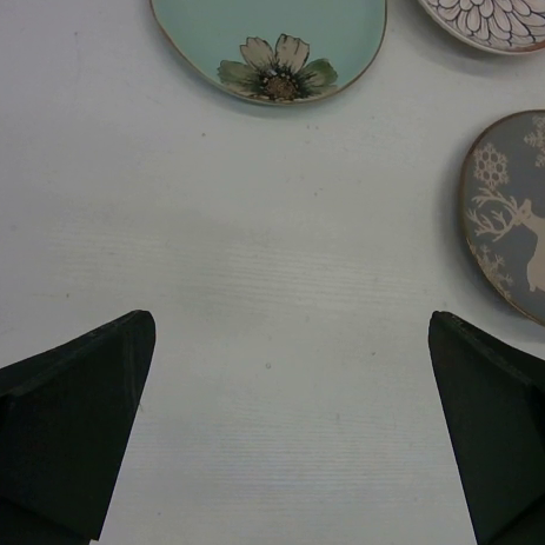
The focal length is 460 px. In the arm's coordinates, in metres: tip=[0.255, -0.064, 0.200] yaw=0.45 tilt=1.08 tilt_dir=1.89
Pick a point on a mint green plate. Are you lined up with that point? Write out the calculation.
Mint green plate: at (274, 42)
Going straight down, the gripper lands at: (237, 339)
Error right in the picture ≈ 0.022 m
Error up in the picture ≈ 0.241 m
Picture right, in the arm's axes = (cos(yaw), sin(yaw)) = (cos(0.45), sin(0.45)) = (0.900, 0.435)
Picture up, in the arm's axes = (-sin(yaw), cos(yaw)) = (-0.435, 0.900)
Move = error right × picture right + error up × picture up = 0.022 × (0.900, 0.435) + 0.241 × (-0.435, 0.900) = (-0.085, 0.226) m
Goal = tip + move = (0.255, -0.064) + (-0.085, 0.226) = (0.170, 0.162) m
Distance to move = √((-0.085)² + 0.226²) = 0.241 m
Lined up (within 0.02 m)? 0.241 ≥ 0.02, so no
